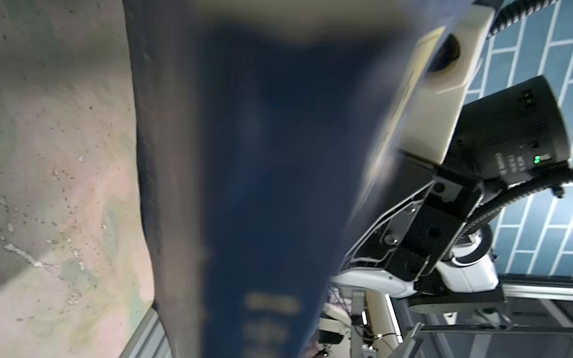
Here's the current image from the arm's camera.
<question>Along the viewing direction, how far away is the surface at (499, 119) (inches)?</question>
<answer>9 inches from the camera.</answer>
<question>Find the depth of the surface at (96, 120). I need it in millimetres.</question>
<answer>It's roughly 249 millimetres from the lens.</answer>
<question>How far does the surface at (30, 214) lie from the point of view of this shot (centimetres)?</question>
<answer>Looks like 18 centimetres.</answer>
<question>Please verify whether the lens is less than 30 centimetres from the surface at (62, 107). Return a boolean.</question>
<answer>True</answer>
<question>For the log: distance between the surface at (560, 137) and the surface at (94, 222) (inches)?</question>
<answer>Straight line: 13 inches.</answer>
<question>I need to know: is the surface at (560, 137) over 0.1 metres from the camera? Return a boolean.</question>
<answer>True</answer>
